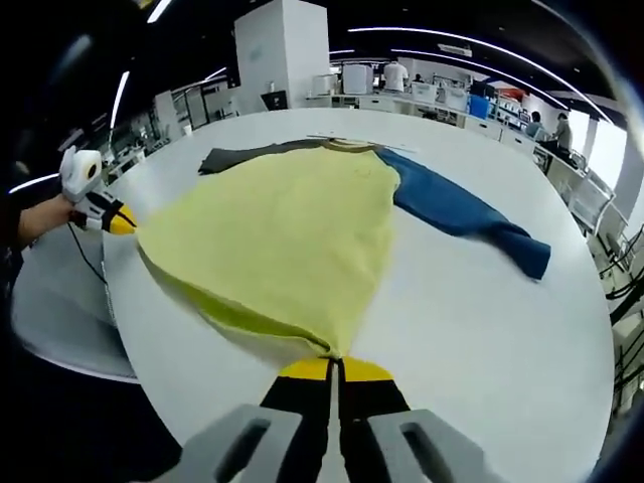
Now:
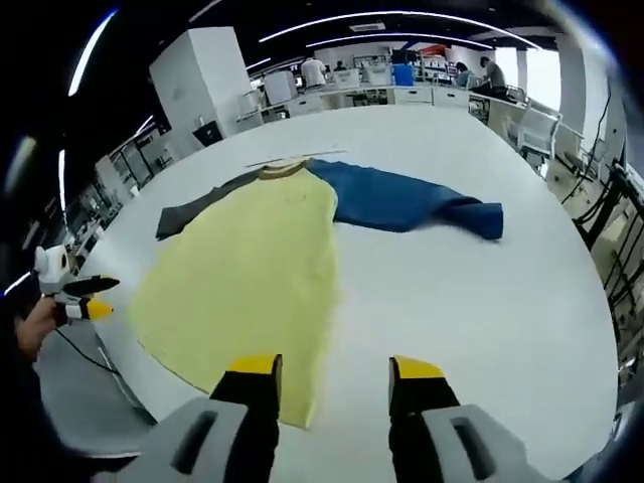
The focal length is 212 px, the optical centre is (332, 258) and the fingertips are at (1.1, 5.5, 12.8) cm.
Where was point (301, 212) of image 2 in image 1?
[360, 186]
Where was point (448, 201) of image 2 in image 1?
[502, 224]
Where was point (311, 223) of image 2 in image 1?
[369, 198]
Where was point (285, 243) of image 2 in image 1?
[336, 208]
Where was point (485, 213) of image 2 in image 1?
[532, 248]
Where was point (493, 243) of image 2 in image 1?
[532, 281]
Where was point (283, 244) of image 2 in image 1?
[334, 208]
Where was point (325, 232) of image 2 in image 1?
[383, 210]
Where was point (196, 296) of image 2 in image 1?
[222, 232]
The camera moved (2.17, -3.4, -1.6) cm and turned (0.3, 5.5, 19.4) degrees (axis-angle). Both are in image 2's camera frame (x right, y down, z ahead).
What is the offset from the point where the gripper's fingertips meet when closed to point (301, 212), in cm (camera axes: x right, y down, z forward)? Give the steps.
Same point in image 1: (360, 186)
Lens distortion: too large to triangulate
Estimated depth ≈ 28.6 cm
Right of the camera ≈ -4.3 cm
Down from the camera ≈ -6.3 cm
Offset = (right, down, depth) - fingertips = (-4.3, -6.3, 28.6) - (1.1, 5.5, 12.8) = (-5.4, -11.8, 15.8) cm
Between the fingers? no
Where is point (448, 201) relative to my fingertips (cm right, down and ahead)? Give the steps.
Same point in image 1: (502, 224)
Lens distortion: too large to triangulate
Estimated depth ≈ 22.6 cm
Right of the camera ≈ 14.2 cm
Down from the camera ≈ -7.0 cm
Offset = (right, down, depth) - fingertips = (14.2, -7.0, 22.6) - (1.1, 5.5, 12.8) = (13.1, -12.5, 9.8) cm
Between the fingers? no
